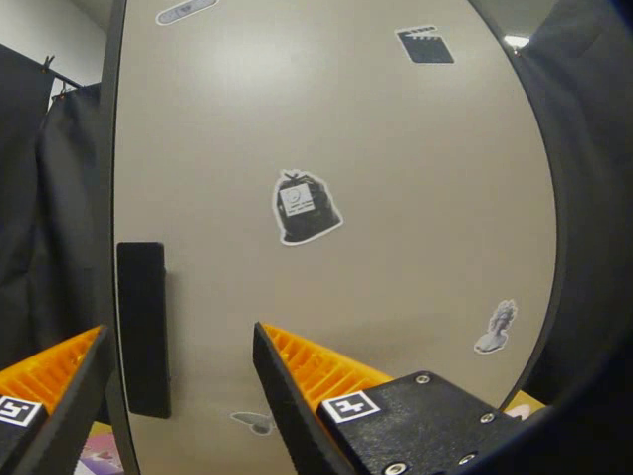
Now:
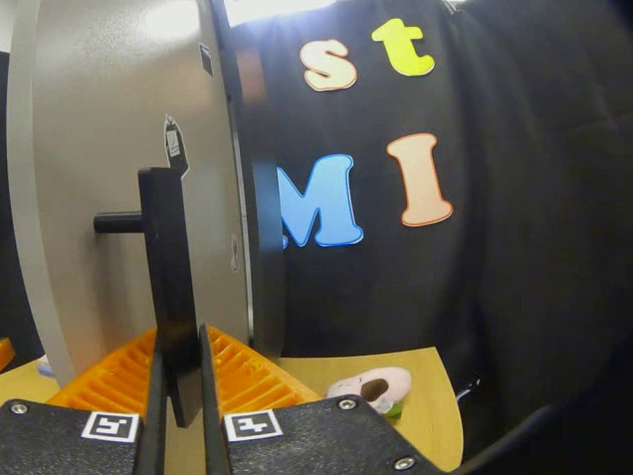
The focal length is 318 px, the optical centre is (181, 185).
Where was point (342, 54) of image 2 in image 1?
hidden
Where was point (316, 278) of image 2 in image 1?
hidden
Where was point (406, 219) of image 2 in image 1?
hidden
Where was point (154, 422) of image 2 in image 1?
on the gripper
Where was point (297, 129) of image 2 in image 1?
hidden
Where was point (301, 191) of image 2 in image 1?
hidden
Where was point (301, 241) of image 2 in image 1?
hidden
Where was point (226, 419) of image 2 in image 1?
on the gripper
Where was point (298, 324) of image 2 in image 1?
hidden
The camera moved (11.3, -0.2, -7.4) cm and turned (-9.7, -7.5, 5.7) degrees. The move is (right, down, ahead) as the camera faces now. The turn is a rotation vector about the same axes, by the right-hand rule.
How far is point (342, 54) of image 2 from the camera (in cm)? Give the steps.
In image 1: hidden, so can't triangulate
Depth by eye ≈ 93.8 cm
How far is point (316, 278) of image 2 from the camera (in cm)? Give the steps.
In image 1: hidden, so can't triangulate
Depth by eye ≈ 84.8 cm
